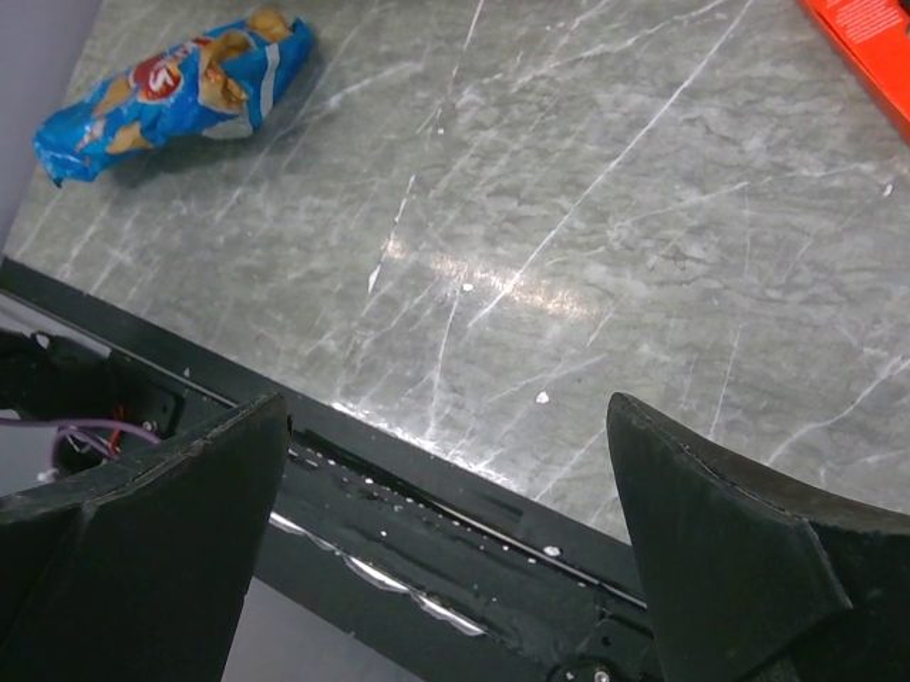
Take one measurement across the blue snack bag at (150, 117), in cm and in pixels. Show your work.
Real size: about 29.5 cm
Opposite edges: (45, 165), (313, 44)
Size in the image = sqrt((313 - 45)^2 + (165 - 44)^2) = 294 px
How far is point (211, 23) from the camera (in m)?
0.601
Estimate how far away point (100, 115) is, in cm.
53.3
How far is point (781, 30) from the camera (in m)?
0.397
